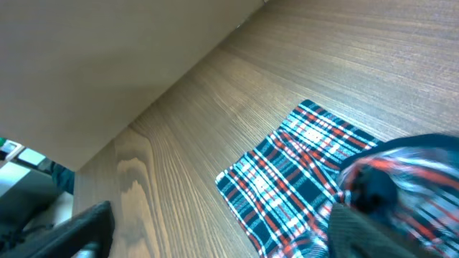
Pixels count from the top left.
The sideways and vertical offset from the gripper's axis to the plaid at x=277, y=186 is 0.060 metres right and 0.108 metres down.
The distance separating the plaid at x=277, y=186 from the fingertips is 0.197 metres.
